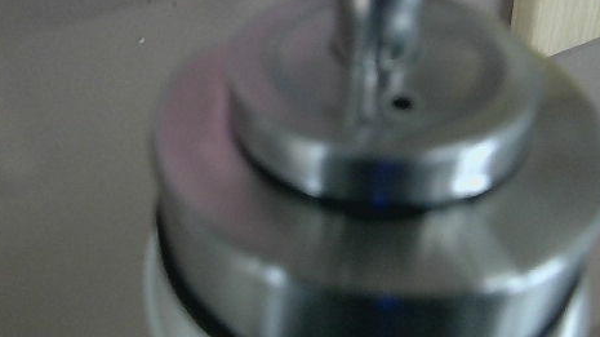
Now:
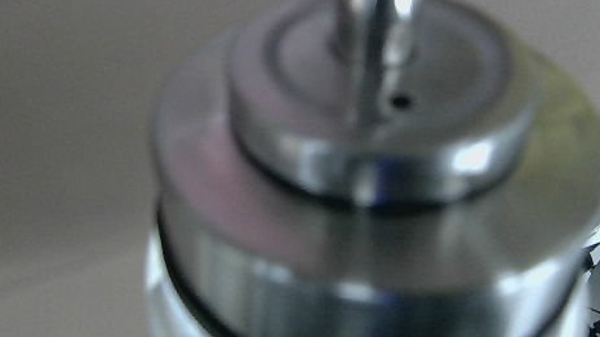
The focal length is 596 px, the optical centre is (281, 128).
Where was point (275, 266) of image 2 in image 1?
moved
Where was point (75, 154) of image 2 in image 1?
[109, 331]
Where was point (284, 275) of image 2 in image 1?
moved
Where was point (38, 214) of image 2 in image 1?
out of view
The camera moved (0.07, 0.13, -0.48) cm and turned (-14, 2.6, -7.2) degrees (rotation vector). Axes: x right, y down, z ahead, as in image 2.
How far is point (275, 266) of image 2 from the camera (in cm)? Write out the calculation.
Match in image 1: it moved, so can't triangulate
Depth by eye ≈ 14.9 cm
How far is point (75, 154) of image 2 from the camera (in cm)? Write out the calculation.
Match in image 1: (109, 331)
Lens distortion: small
Corrected for the turn = (109, 331) rotated by (14, -2.6, 7.2) degrees = (74, 157)
Parallax in y = 157 - 154 = 3 px, too small to triangulate
Depth by eye ≈ 33.5 cm
